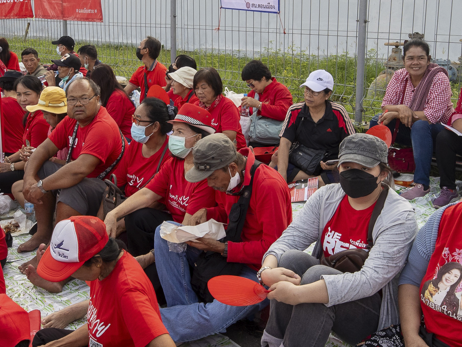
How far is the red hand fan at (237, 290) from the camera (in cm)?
364.8
